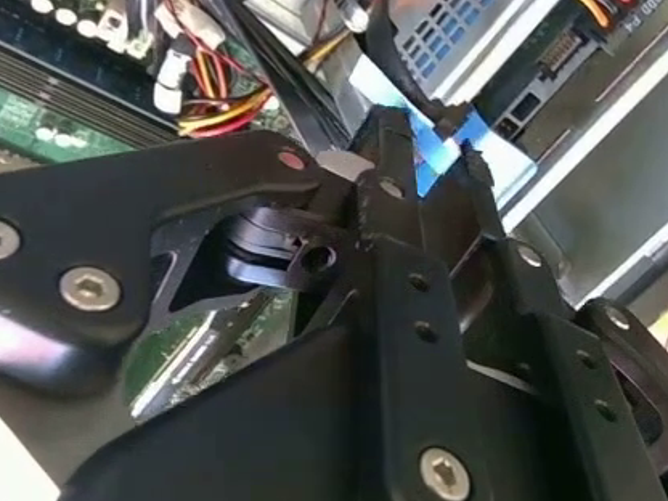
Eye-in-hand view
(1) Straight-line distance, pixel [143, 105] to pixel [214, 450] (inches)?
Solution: 9
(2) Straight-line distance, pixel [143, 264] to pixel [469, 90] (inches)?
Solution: 5
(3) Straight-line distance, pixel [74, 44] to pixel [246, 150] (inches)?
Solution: 7
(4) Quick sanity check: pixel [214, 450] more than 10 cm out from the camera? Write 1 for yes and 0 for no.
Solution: 0
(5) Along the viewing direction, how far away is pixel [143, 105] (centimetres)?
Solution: 26
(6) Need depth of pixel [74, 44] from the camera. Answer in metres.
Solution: 0.25
